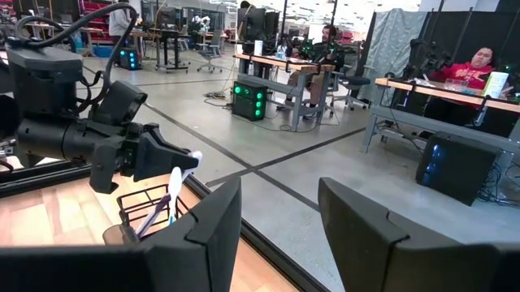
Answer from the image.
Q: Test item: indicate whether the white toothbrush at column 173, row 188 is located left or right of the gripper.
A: left
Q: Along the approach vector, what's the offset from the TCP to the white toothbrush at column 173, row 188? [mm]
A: around 162mm
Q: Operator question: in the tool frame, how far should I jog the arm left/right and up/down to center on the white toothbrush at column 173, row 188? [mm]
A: left: 106mm, then down: 95mm
